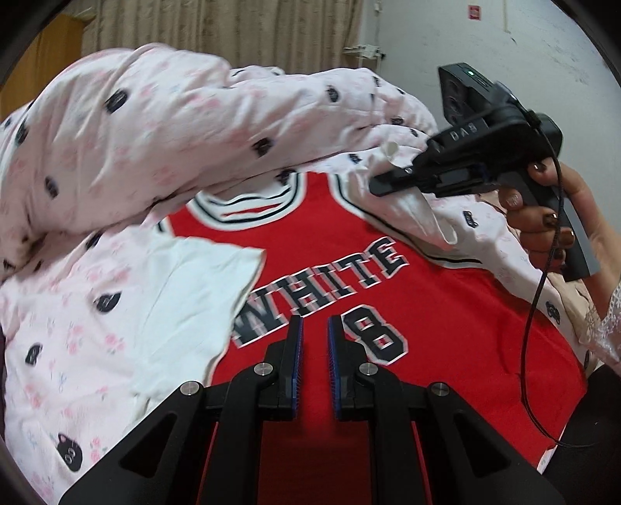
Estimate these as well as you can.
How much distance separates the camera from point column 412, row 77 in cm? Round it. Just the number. 119
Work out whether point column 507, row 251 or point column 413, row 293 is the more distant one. point column 507, row 251
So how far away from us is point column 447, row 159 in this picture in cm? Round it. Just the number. 14
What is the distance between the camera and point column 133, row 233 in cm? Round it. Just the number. 22
